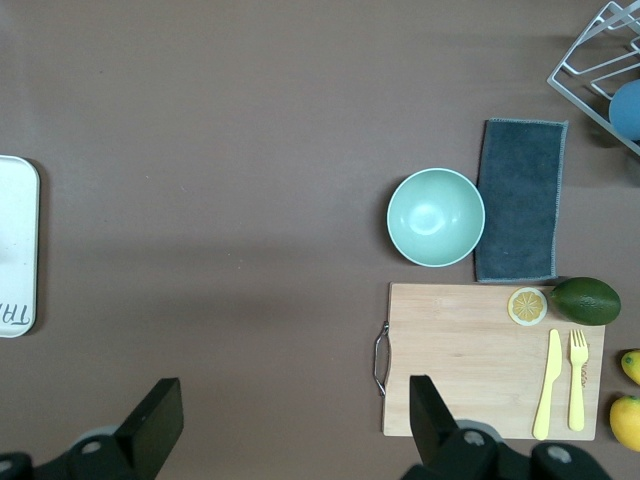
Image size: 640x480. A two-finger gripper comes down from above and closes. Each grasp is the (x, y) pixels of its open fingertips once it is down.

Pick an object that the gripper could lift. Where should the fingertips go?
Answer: [[569, 328], [592, 270]]

